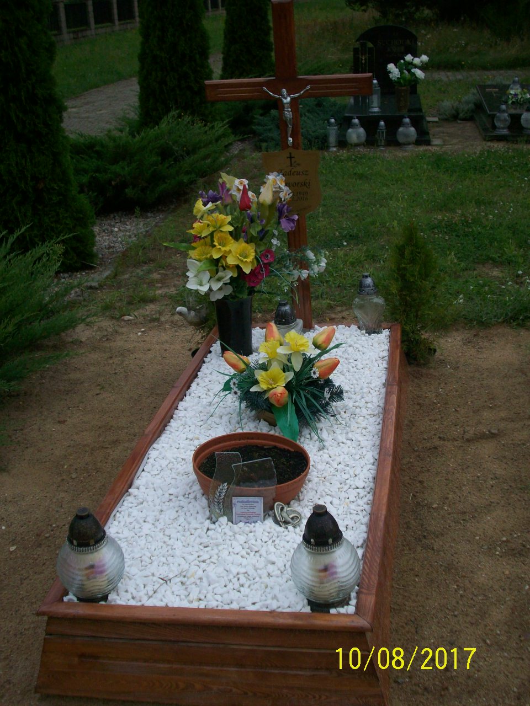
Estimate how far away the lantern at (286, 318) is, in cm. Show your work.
Endpoints: (280, 300), (299, 333)
Actual span ~ 15.2 cm
Span in pixels = sqrt((299 - 280)**2 + (333 - 300)**2) = 38 px
Focal length ~ 940 px
Distance = focal length * actual span / span in pixels = 940 * 15.2 / 38 = 376.0 cm
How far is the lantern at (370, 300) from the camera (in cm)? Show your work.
Endpoints: (368, 273), (360, 330)
Actual span ~ 23.4 cm
Span in pixels = sqrt((368 - 360)**2 + (330 - 273)**2) = 58 px
Distance = focal length * actual span / span in pixels = 940 * 23.4 / 58 = 379.2 cm
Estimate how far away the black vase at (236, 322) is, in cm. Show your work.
Endpoints: (246, 297), (247, 356)
Actual span ~ 23.5 cm
Span in pixels = sqrt((247 - 246)**2 + (356 - 297)**2) = 59 px
Distance = focal length * actual span / span in pixels = 940 * 23.5 / 59 = 374.4 cm
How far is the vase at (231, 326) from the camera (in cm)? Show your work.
Endpoints: (246, 297), (247, 356)
Actual span ~ 23.7 cm
Span in pixels = sqrt((247 - 246)**2 + (356 - 297)**2) = 59 px
Distance = focal length * actual span / span in pixels = 940 * 23.7 / 59 = 377.6 cm
